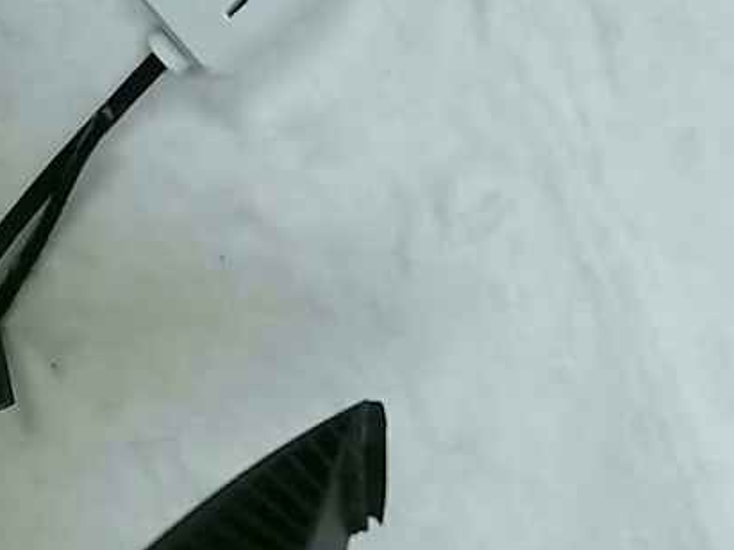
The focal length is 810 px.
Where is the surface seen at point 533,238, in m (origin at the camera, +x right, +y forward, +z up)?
(0.045, 0.216, 0.010)

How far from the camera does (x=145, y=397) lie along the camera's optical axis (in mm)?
243

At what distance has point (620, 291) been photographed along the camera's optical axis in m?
0.21

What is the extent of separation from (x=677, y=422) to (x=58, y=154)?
0.599 ft

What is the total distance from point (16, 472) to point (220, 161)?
11.7 centimetres

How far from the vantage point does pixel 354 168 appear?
223mm

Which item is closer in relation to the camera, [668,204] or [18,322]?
[668,204]

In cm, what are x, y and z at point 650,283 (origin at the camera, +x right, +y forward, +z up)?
(7.5, 21.2, -0.2)

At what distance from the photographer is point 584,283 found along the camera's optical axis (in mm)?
215

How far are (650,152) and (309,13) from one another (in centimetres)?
9.7

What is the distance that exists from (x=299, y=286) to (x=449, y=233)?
0.148 feet

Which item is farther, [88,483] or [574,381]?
[88,483]

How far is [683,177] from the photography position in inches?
8.15

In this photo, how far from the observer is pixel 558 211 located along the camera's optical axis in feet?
0.70

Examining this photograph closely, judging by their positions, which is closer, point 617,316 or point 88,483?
point 617,316

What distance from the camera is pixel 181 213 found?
233 mm

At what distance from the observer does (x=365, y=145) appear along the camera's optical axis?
0.22 m

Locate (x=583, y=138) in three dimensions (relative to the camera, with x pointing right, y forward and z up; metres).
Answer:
(0.056, 0.210, 0.036)

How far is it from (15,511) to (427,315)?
0.14m

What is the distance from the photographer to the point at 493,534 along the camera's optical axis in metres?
0.23
